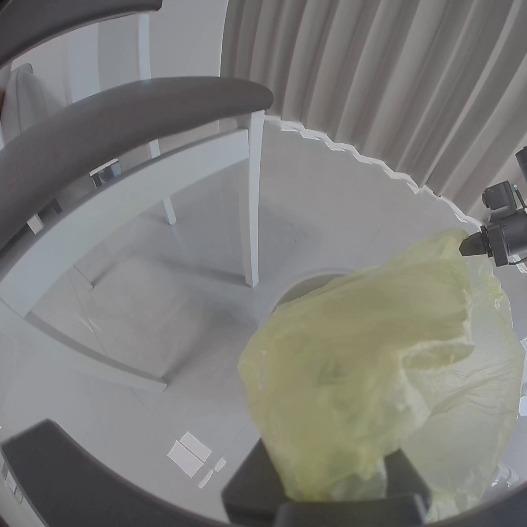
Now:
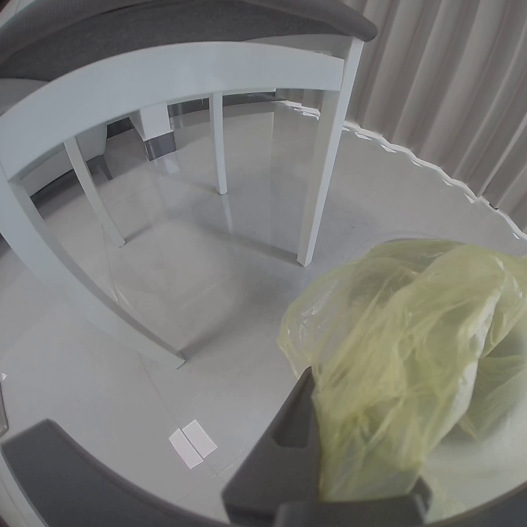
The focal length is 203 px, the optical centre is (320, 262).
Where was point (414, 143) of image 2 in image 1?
[357, 140]
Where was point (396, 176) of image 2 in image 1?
[339, 178]
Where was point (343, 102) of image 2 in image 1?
[255, 162]
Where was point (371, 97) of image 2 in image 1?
[313, 98]
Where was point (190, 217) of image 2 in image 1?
[147, 253]
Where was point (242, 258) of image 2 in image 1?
[198, 287]
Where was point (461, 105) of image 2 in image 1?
[400, 100]
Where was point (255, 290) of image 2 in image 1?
[214, 315]
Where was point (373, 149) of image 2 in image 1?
[317, 150]
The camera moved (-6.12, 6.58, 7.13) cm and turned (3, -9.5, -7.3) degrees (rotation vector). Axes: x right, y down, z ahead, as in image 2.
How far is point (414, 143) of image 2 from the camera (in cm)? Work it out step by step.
Same point in image 1: (357, 140)
Lens distortion: too large to triangulate
Estimated depth ≈ 111.5 cm
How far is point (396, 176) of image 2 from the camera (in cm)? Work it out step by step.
Same point in image 1: (339, 178)
Lens distortion: too large to triangulate
Estimated depth ≈ 90.7 cm
